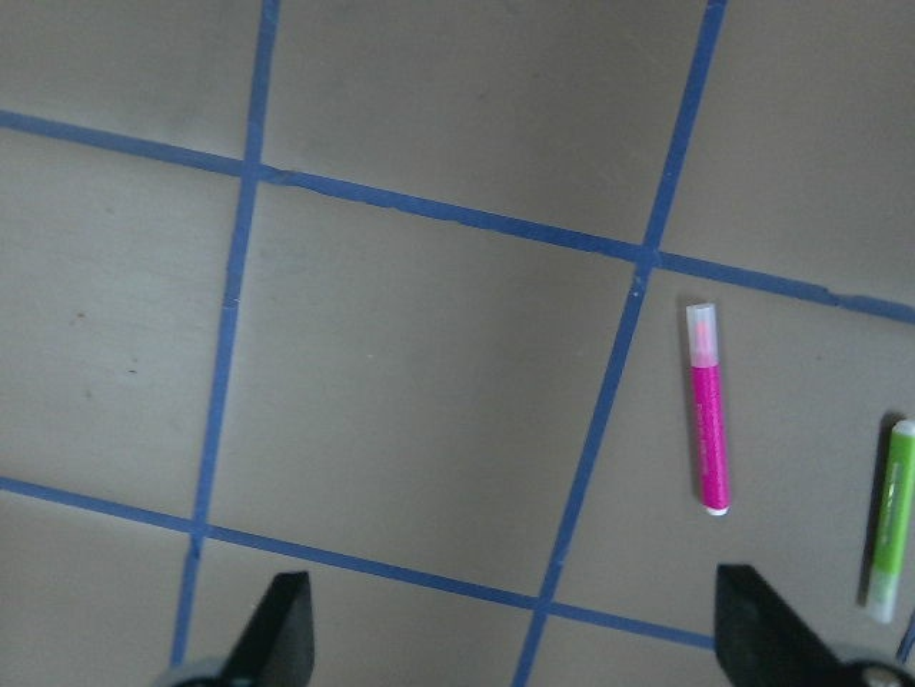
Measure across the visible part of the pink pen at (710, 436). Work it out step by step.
Physical span ≈ 13.2 cm
Edges: (700, 305), (717, 514)
Span in pixels = √((717 − 700)² + (514 − 305)²) = 210 px
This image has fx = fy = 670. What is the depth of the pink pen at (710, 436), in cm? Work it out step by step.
Depth = focal length × physical span ÷ span in pixels = 670 × 13.2 ÷ 210 = 42.1 cm
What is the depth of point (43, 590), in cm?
46.6
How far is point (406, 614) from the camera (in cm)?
45.3
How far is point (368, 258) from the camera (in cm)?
39.6
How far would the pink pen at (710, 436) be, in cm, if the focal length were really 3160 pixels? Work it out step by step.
Depth = focal length × physical span ÷ span in pixels = 3160 × 13.2 ÷ 210 = 198.6 cm
